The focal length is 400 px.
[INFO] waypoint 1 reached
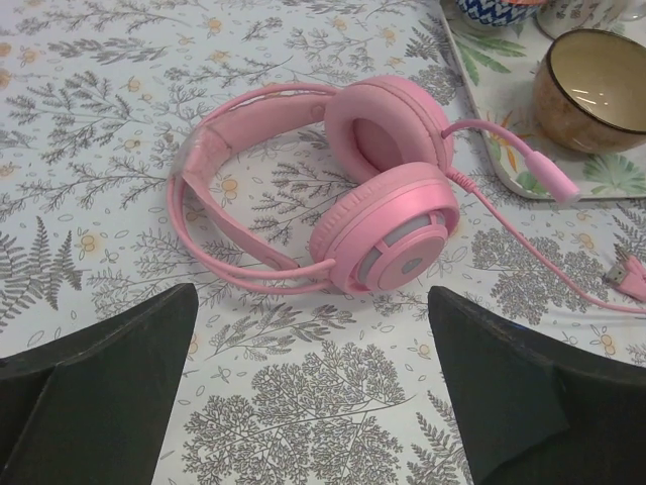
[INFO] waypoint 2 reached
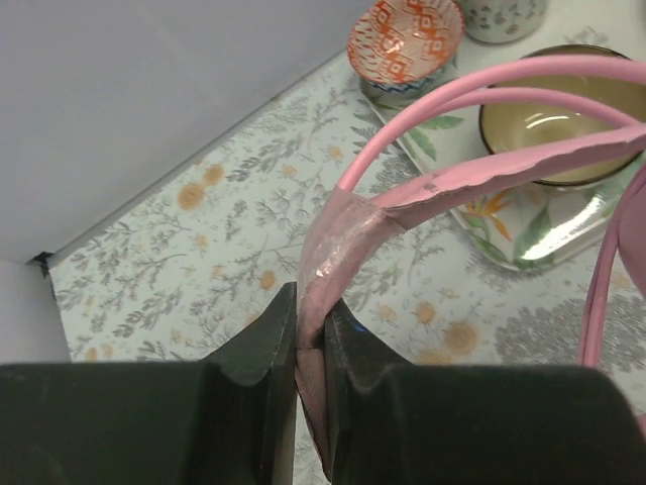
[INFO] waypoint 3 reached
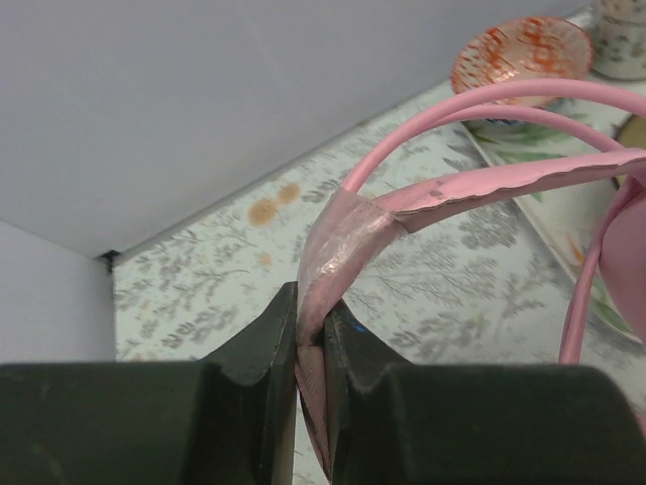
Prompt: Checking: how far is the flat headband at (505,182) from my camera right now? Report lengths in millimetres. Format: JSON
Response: {"result_mm": 115}

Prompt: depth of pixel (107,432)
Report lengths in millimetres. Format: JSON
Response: {"result_mm": 31}

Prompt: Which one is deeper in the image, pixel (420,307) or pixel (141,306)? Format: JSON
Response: {"result": "pixel (141,306)"}

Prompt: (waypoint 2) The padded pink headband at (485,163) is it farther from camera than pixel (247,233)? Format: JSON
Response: {"result": false}

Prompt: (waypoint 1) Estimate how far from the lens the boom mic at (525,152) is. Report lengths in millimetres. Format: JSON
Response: {"result_mm": 213}

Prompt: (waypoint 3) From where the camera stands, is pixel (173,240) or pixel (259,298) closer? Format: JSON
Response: {"result": "pixel (259,298)"}

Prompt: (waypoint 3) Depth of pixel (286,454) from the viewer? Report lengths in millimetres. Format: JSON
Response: {"result_mm": 89}

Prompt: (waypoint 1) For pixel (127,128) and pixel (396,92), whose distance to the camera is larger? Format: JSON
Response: {"result": "pixel (127,128)"}

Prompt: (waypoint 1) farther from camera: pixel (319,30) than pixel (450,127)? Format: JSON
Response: {"result": true}

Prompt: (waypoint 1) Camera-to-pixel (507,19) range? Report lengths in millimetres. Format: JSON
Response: {"result_mm": 428}

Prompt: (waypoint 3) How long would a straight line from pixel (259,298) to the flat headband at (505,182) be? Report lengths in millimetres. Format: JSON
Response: {"result_mm": 357}

